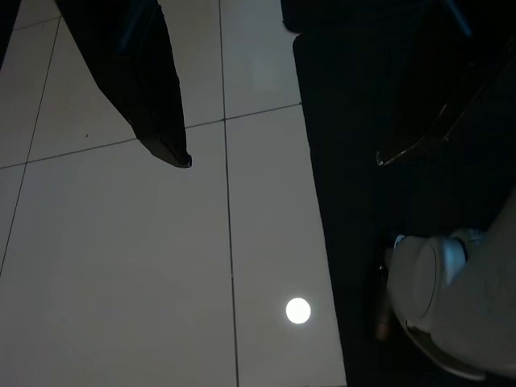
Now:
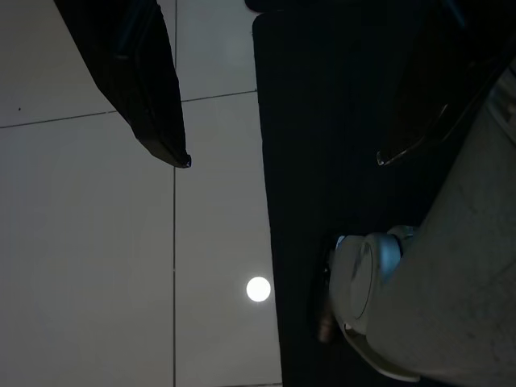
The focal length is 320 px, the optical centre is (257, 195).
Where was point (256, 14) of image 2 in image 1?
[296, 35]
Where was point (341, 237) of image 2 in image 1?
[399, 236]
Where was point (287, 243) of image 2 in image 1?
[341, 247]
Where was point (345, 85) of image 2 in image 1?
[387, 92]
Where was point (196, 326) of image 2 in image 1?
[256, 330]
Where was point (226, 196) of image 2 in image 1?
[278, 204]
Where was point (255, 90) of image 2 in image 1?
[299, 103]
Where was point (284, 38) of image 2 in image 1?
[323, 53]
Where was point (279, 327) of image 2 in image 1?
[339, 329]
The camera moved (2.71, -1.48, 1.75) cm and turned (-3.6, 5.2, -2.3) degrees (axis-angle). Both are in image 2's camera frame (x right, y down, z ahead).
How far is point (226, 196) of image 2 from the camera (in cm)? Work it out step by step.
Match in image 1: (278, 204)
Lens distortion: small
Corrected for the turn = (278, 204) rotated by (3.6, -5.2, 2.3) degrees = (249, 184)
Shift in x = 249 - 226 = 23 px
Pixels from centre = 249 - 257 = -8 px
Depth = (focal length · move right - pixels from centre · move ahead) / shift = (320 · 2.71 - (-8) · 1.75) / 23 = (867.2 - (-14)) / 23 = 881.2 / 23 = 38.3 cm
